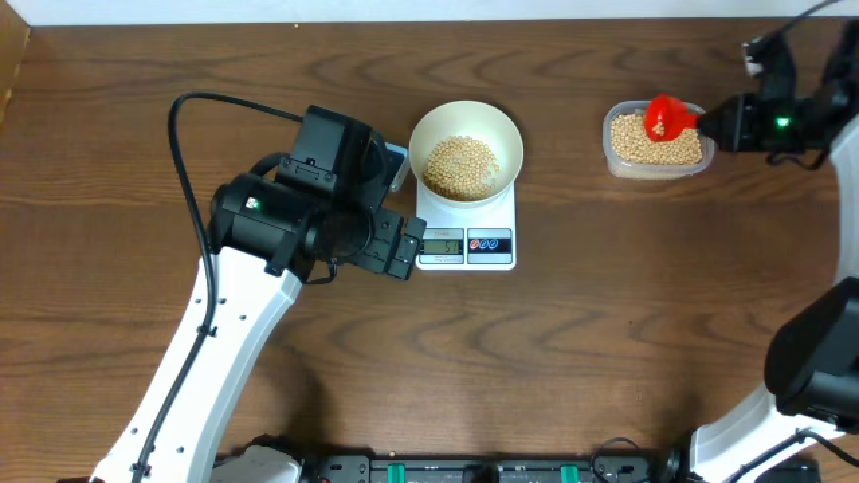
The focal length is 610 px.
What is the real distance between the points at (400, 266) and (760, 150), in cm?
44.1
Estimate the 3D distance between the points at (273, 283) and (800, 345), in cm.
40.7
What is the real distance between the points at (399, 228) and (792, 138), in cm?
43.3
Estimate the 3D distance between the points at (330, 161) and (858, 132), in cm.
44.9
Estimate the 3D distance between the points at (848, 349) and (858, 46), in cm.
32.9
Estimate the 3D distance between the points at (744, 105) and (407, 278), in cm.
42.6
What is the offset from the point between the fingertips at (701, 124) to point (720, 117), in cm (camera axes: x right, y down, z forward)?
1.1, -0.3, -2.9
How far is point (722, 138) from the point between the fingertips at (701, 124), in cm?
9.4
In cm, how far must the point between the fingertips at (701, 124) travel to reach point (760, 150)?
10.3
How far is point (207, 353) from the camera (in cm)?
41.0
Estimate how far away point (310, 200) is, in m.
0.45
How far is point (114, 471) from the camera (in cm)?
38.9
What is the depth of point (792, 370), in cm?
48.1
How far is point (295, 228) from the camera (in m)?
0.43
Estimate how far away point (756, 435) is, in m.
0.56
